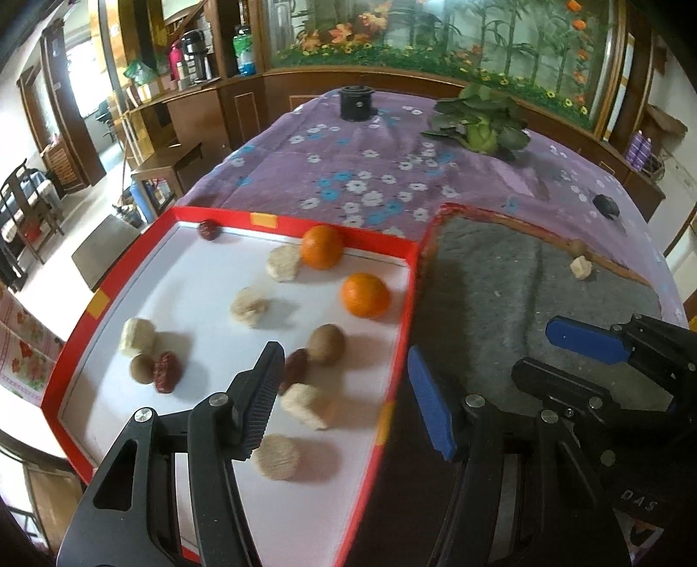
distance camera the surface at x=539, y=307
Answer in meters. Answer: 0.193 meters
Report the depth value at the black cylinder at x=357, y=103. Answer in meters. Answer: 0.401 meters
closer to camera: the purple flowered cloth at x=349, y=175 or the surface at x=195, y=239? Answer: the surface at x=195, y=239
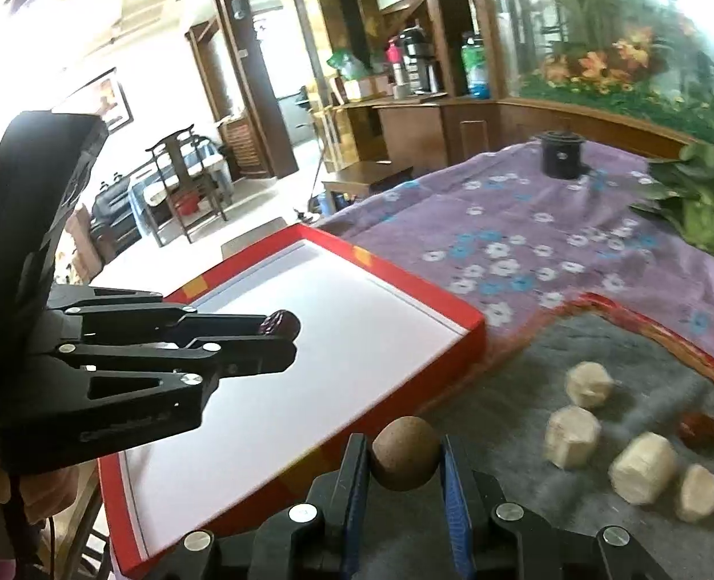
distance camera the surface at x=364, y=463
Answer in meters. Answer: 0.097 meters
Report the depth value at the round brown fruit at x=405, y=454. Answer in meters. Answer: 0.099 meters
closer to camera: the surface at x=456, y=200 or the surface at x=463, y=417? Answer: the surface at x=463, y=417
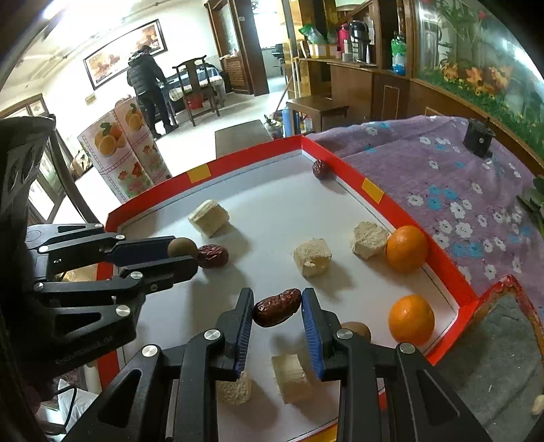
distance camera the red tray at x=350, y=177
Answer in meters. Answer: 0.191 meters
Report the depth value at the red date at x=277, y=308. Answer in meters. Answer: 0.111 meters
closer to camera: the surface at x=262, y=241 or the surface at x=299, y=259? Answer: the surface at x=299, y=259
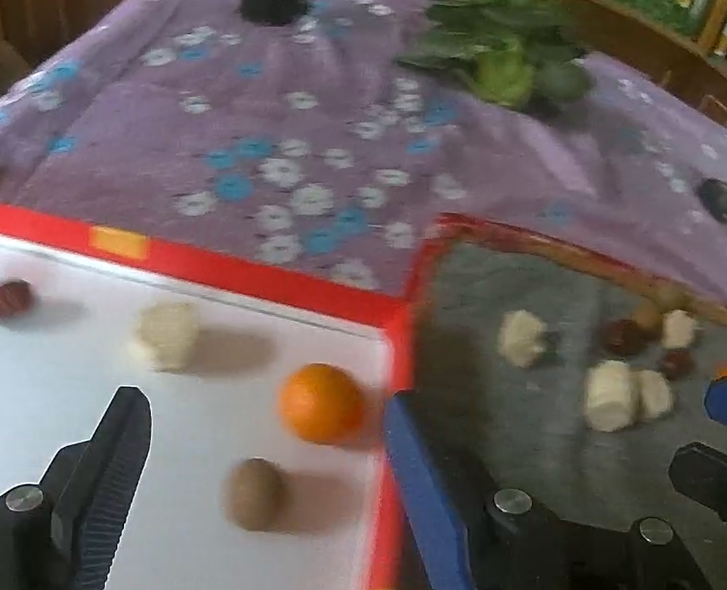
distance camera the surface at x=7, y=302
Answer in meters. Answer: 0.191 meters
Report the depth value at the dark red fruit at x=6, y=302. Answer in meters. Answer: 0.190 meters
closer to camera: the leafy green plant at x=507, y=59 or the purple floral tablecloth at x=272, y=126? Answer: the purple floral tablecloth
